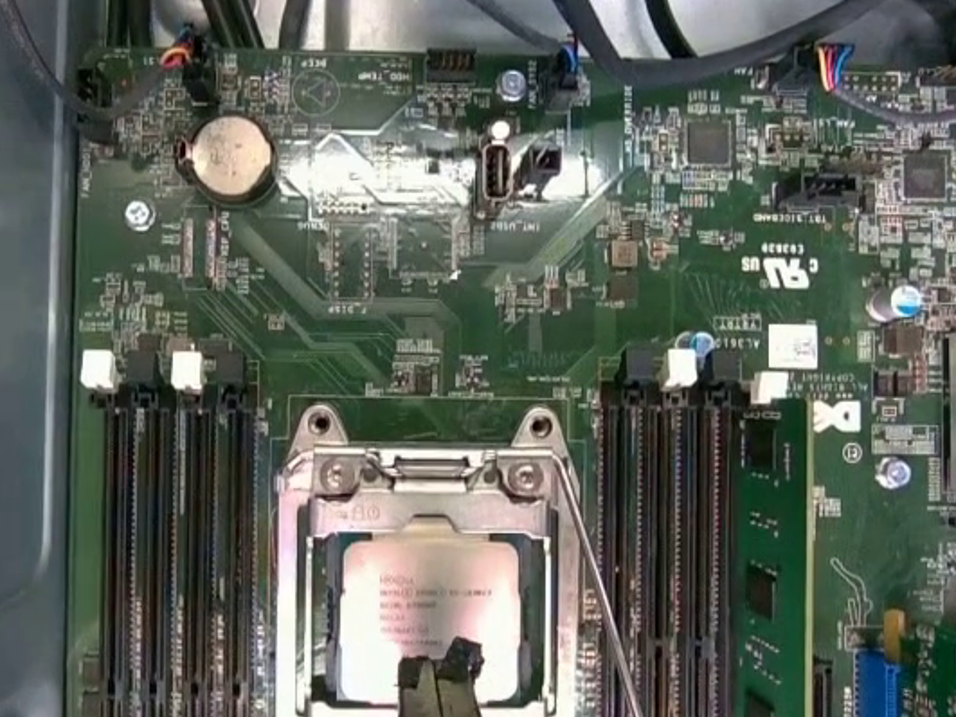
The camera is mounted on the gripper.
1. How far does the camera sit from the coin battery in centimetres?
18
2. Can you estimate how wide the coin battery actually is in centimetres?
2
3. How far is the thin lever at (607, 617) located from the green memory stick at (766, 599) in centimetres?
4
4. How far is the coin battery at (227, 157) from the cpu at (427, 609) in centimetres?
12
